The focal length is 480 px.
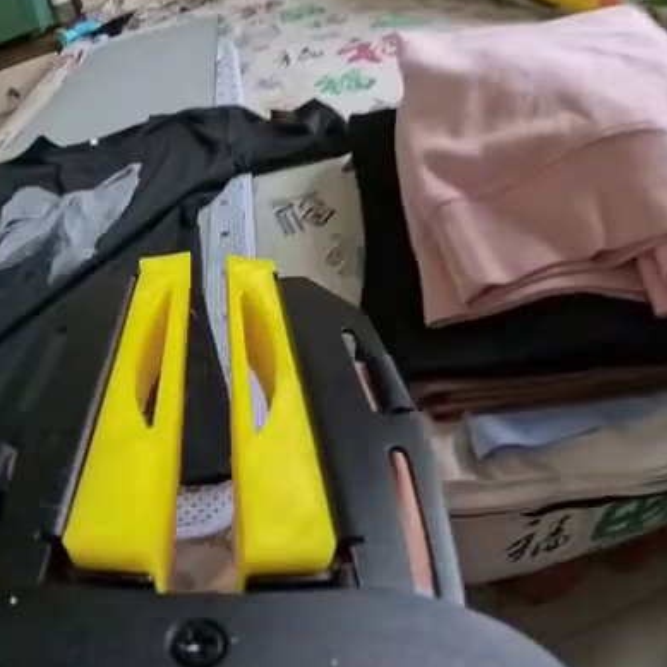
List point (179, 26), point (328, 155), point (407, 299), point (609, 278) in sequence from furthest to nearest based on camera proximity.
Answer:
1. point (179, 26)
2. point (328, 155)
3. point (407, 299)
4. point (609, 278)

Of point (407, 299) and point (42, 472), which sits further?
point (407, 299)

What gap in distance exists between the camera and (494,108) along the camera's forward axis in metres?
0.359

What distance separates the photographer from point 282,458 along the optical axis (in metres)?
0.074

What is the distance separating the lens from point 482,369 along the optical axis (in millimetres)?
325

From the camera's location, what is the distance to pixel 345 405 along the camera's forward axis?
8.4 centimetres

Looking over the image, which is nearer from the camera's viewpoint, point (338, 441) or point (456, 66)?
point (338, 441)

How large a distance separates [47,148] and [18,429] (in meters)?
0.831

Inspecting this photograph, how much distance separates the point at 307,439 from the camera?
3.08 inches

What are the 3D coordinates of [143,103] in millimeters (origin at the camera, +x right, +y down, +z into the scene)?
(-358, -451, 819)

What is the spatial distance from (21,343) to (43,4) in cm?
203.1

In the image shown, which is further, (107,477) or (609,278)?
(609,278)

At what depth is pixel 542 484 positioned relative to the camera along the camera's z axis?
0.349 metres

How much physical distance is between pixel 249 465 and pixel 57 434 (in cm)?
3.1

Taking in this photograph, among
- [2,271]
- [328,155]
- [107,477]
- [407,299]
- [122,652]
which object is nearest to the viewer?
[122,652]

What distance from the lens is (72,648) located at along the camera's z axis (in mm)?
43

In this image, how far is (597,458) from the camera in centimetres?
34.4

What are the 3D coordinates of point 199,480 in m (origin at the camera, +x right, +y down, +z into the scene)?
(-0.091, 0.108, 0.332)

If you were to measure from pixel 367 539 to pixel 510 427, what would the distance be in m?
0.283

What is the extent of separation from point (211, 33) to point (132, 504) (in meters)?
1.420

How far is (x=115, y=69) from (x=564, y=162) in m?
1.168

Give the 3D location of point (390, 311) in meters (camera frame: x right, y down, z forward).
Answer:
(0.045, -0.017, 0.382)

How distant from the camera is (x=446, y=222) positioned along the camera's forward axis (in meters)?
0.352
